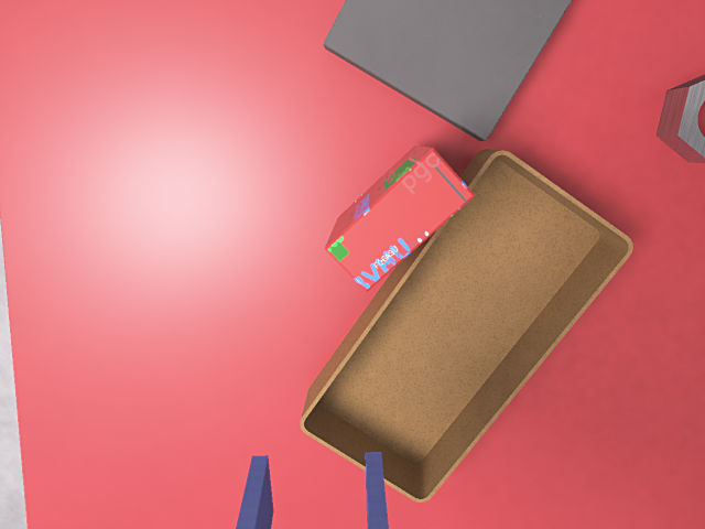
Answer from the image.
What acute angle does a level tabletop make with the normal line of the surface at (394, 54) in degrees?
Approximately 90 degrees.
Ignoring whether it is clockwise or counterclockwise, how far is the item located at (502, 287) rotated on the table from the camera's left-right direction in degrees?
Approximately 56 degrees.
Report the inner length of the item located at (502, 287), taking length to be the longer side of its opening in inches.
Approximately 5.6 inches.
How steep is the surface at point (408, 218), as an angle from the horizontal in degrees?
Approximately 0 degrees.
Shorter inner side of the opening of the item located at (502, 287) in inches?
Approximately 2.6 inches.
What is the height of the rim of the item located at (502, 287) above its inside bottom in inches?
Approximately 1.1 inches.
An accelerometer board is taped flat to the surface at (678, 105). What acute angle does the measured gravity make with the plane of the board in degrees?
Approximately 0 degrees.
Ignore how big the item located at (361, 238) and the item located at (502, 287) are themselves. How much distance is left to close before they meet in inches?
Approximately 0.2 inches.
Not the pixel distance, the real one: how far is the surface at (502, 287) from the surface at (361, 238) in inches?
Approximately 4.0 inches.
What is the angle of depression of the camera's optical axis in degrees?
Approximately 77 degrees.
